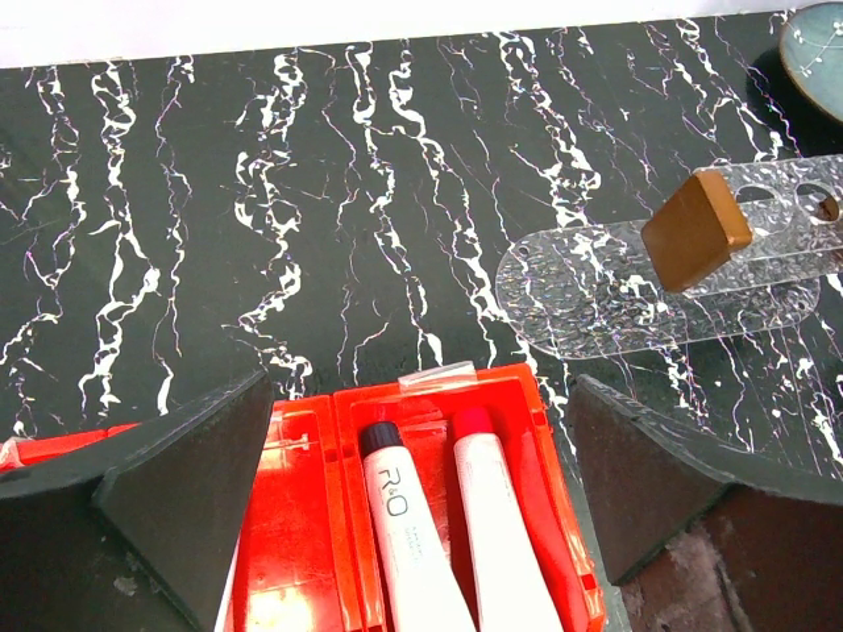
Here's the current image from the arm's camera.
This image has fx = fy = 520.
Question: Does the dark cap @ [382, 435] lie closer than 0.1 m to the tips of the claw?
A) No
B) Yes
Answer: A

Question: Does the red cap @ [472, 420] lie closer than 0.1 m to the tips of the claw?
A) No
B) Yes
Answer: A

